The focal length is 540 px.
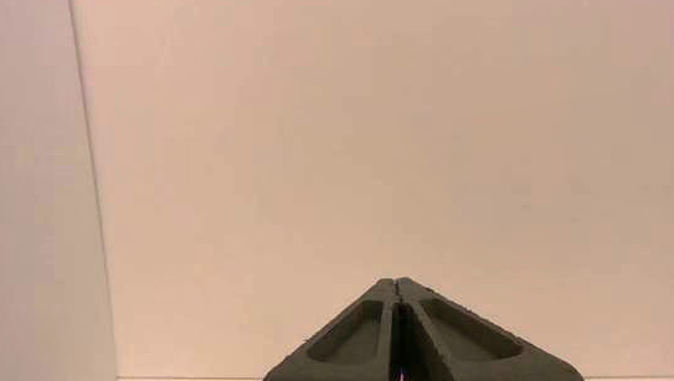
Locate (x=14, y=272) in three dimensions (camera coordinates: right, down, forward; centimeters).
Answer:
(-25.2, 6.4, 42.7)

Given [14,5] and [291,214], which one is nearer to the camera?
[14,5]

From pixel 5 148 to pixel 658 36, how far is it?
22.65 inches

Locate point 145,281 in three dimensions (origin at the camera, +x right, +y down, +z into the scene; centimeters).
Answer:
(-20.8, 10.0, 59.4)

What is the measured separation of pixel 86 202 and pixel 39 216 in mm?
77

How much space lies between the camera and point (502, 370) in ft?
0.266

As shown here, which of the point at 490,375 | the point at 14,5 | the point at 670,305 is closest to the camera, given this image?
the point at 490,375

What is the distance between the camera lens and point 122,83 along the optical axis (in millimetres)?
525

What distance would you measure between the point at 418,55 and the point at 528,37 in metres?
0.105

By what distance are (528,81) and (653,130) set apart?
141mm

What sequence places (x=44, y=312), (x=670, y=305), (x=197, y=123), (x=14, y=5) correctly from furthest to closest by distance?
(x=670, y=305)
(x=197, y=123)
(x=44, y=312)
(x=14, y=5)

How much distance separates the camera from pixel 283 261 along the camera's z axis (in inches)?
22.90

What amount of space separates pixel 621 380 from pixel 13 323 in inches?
24.86

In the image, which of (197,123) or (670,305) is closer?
(197,123)

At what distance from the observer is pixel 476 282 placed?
1.926 ft

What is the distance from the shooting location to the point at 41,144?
0.461 metres

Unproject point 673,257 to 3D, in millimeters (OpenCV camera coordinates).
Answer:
(371, 74, 571)

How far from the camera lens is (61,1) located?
1.597 ft

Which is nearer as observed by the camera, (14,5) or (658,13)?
(14,5)

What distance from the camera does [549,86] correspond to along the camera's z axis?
1.703 ft

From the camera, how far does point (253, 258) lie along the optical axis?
1.909 ft

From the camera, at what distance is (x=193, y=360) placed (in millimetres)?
626

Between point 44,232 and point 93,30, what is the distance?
19.0 centimetres
